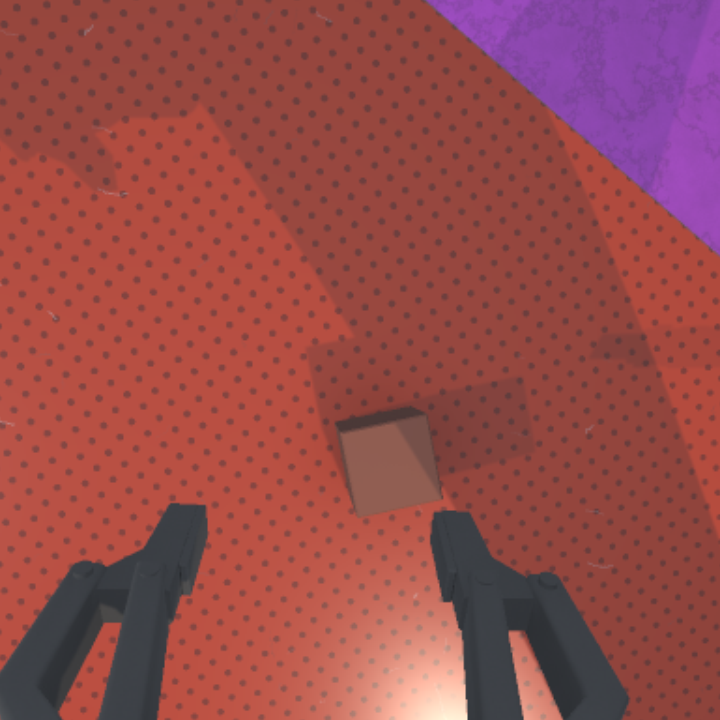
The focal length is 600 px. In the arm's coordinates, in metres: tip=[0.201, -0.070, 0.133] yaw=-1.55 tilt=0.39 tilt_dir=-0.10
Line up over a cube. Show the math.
Cube: at (389, 460)
Where the gripper would land: (309, 450)
Offset right in the image ≈ 0.033 m
Offset up in the image ≈ 0.002 m
Image right, in the arm's axes = (cos(yaw), sin(yaw)) = (cos(-1.55), sin(-1.55)) = (0.021, -1.000)
Image up, in the arm's axes = (-sin(yaw), cos(yaw)) = (1.000, 0.021)
Move = offset right * image right + offset up * image up = 0.033 * (0.021, -1.000) + 0.002 * (1.000, 0.021) = (0.003, -0.033) m
New position = tip + move = (0.201, -0.070) + (0.003, -0.033) = (0.204, -0.103) m
Length of the move = sqrt(0.003^2 + (-0.033)^2) = 0.033 m
Lined up before the move (within 0.02 m)? 0.033 >= 0.02, so no
